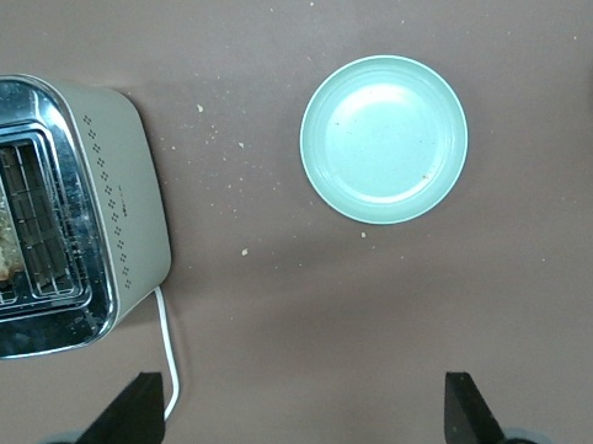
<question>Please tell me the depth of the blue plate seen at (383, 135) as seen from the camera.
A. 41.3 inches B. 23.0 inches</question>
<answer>B. 23.0 inches</answer>
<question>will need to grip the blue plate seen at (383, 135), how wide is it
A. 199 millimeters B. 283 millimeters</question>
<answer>A. 199 millimeters</answer>
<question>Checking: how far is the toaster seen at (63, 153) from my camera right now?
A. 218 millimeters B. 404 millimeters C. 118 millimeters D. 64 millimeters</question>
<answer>B. 404 millimeters</answer>
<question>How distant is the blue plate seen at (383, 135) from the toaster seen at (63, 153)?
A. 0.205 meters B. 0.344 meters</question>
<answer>B. 0.344 meters</answer>
